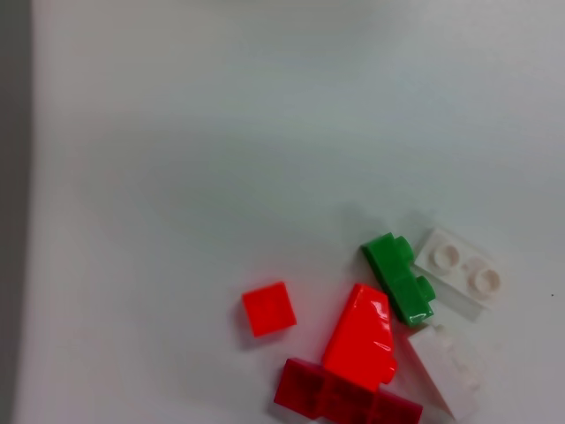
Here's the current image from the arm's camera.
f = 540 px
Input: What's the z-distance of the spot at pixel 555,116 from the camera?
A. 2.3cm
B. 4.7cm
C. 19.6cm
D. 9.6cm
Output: C. 19.6cm
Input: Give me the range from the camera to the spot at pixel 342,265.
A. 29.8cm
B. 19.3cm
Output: B. 19.3cm
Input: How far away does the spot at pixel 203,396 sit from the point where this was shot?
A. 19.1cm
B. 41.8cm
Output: A. 19.1cm
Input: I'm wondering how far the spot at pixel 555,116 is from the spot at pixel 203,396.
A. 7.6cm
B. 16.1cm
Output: B. 16.1cm
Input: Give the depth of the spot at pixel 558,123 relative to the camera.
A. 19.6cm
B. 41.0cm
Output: A. 19.6cm
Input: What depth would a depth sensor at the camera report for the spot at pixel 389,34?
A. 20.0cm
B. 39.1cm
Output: A. 20.0cm
